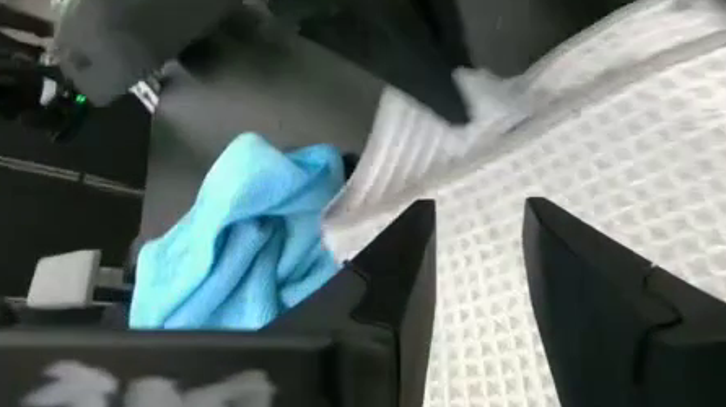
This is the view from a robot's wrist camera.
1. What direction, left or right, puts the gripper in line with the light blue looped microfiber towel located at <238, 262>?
left
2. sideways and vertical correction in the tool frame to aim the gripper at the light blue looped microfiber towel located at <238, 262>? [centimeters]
10.5 cm to the left; 9.8 cm down
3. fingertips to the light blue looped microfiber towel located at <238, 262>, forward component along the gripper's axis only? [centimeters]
about 12.5 cm
